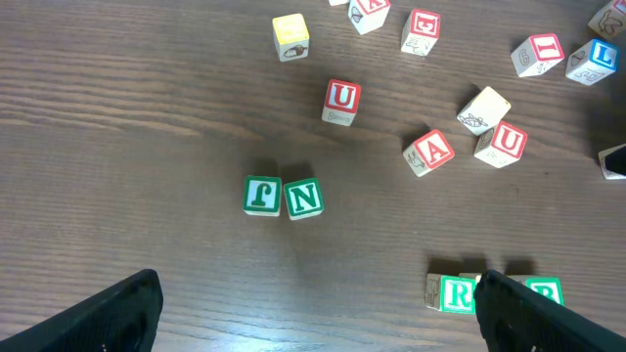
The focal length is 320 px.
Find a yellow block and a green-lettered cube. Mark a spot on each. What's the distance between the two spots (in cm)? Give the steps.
Yellow block: pixel (290, 25), depth: about 30.6 cm
Green-lettered cube: pixel (264, 187), depth: about 26.8 cm
Gap in the image plane: about 15.5 cm
Depth gap = 30.6 - 26.8 = 3.8 cm
Total distance = sqrt(gap in the image plane^2 + depth gap^2) = sqrt(15.5^2 + 3.8^2) = 16.0 cm
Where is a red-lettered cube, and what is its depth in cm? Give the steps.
Position in the image: (428, 152)
Opposite edges: (410, 164), (446, 141)
Size in pixels = sqrt((446 - 410)^2 + (164 - 141)^2) = 43 px
True size: about 3.8 cm
Depth = focal length * true size / size in pixels = 320 * 3.8 / 43 = 28.3 cm
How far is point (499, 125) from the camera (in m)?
0.298
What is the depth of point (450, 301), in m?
0.258
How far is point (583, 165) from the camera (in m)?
0.327
